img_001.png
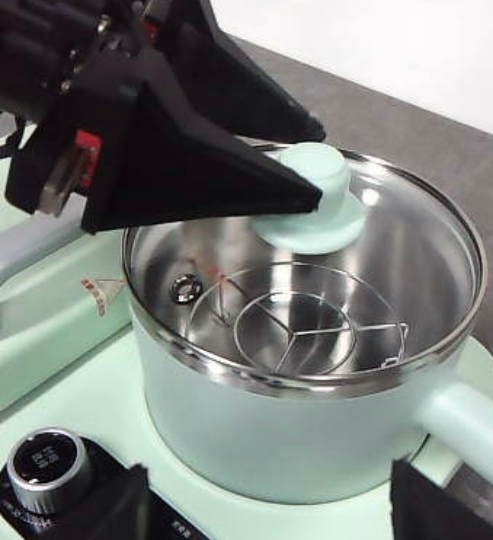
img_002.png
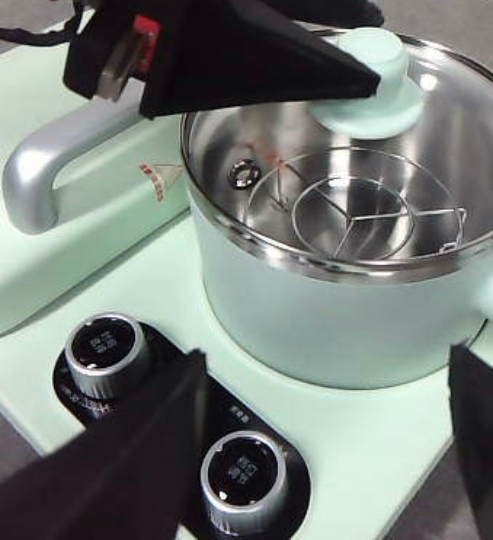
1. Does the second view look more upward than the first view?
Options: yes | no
no
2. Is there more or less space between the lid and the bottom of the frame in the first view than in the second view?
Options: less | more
less
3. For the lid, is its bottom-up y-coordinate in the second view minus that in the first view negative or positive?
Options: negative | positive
positive
